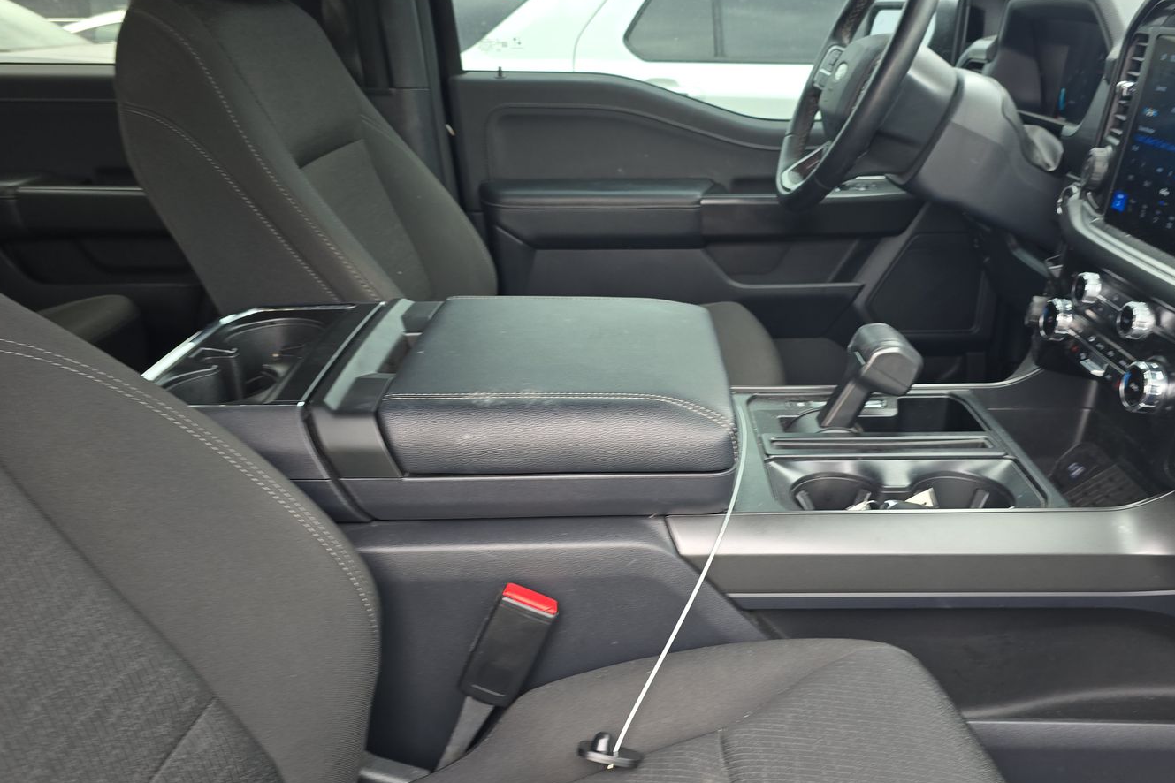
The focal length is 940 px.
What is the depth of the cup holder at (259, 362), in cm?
86.9
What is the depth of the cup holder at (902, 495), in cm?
86.2
